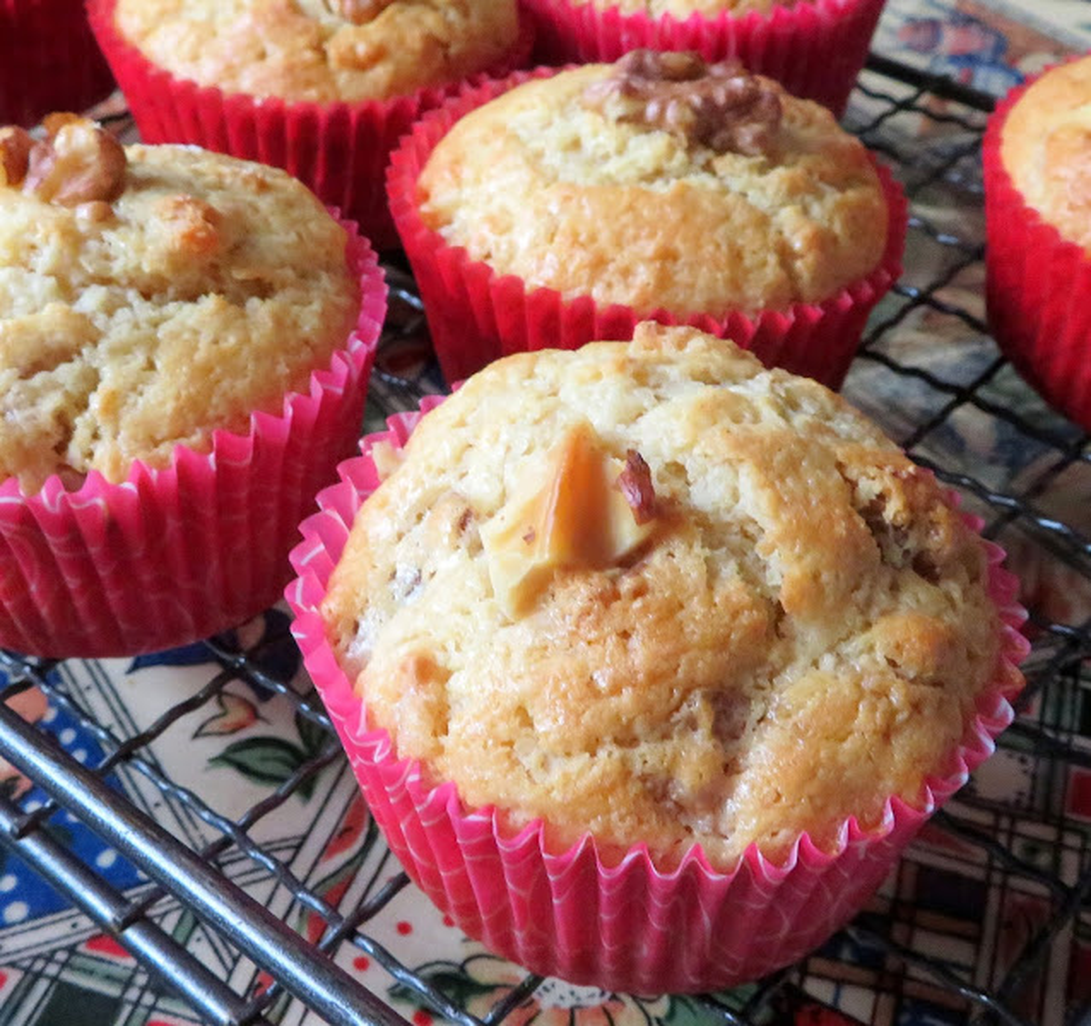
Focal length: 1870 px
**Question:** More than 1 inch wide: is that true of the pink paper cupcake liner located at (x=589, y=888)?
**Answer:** yes

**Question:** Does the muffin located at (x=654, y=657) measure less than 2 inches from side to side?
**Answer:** no

